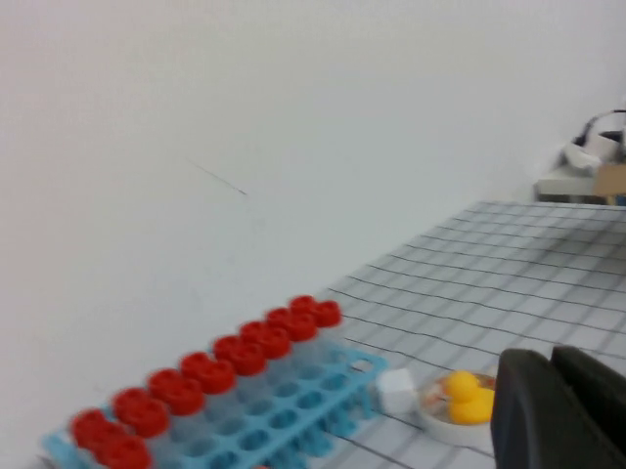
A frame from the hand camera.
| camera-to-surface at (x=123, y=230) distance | 68 centimetres. |
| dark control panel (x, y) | Not in frame. |
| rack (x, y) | (x=293, y=416) |
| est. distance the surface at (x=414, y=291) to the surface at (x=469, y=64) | 49 centimetres. |
